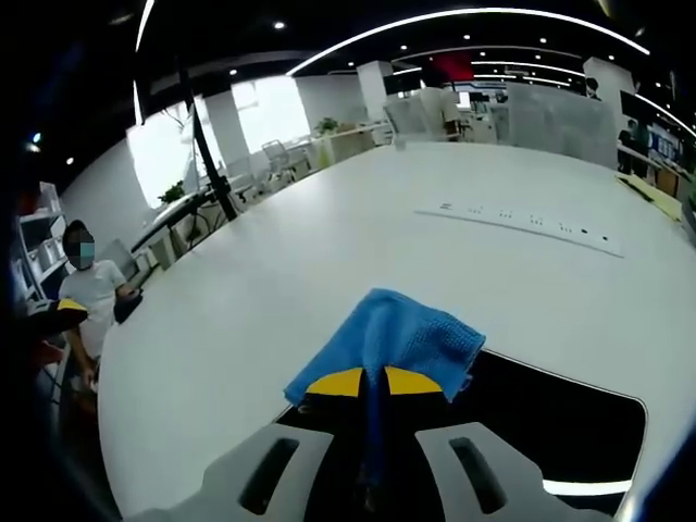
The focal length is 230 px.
Report the depth value at point (x=177, y=293). Tell me briefly.
Answer: About 291 millimeters from the camera.
Find the distance between point (x=264, y=119) and the camera. Tell me briefly.
Answer: It's 3713 millimeters away.
How far does the camera sit from point (x=361, y=107)? Tell me briefly.
Answer: The depth is 5094 millimeters.
does point (x=514, y=299) sit further than 300 millimeters away from the lens
True or false?
Answer: False.
Camera-to-point (x=405, y=313) range? Tell me briefly.
Answer: Estimated at 129 millimeters.
Identify the one closer to the camera: point (x=224, y=97) or point (x=460, y=173). Tell me briefly.
Answer: Point (x=460, y=173) is in front.
What's the straight distance from point (x=460, y=173) over to point (x=177, y=293)? Tell me briefly.
Answer: Roughly 570 millimeters.
